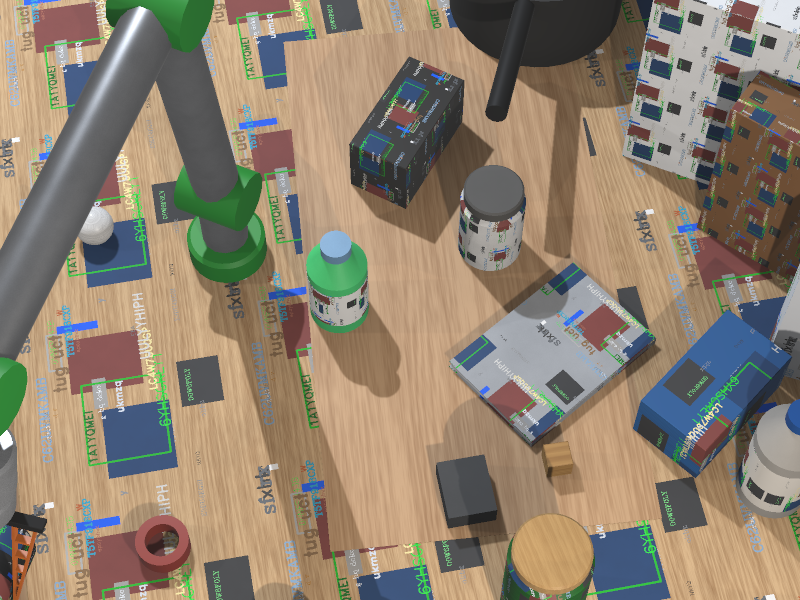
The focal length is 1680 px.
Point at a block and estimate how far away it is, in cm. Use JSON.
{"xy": [557, 459], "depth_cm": 158.9}
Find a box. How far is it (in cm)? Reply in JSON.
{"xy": [406, 132], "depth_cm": 171.5}
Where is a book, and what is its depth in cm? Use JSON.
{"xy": [552, 353], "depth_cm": 166.0}
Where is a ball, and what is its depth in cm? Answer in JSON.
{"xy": [97, 227], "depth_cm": 170.5}
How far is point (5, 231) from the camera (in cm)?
174.4
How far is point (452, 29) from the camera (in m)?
1.877
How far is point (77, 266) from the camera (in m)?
1.723
